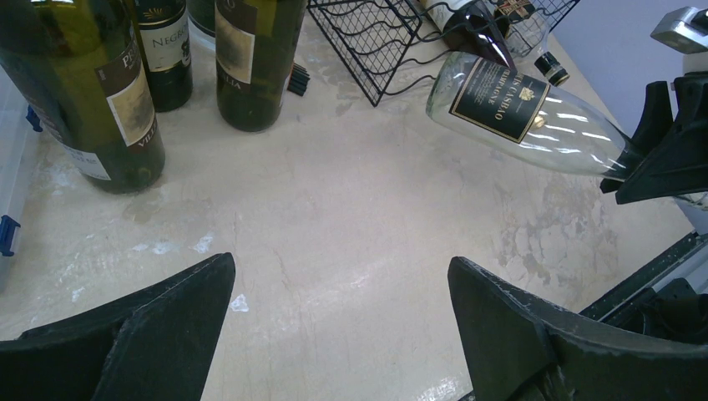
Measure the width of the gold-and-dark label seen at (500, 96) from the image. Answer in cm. 7.8 cm
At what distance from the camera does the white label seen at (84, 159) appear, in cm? 28.0 cm
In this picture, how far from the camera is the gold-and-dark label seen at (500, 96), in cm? 36.2 cm
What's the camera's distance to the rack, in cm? 57.1 cm
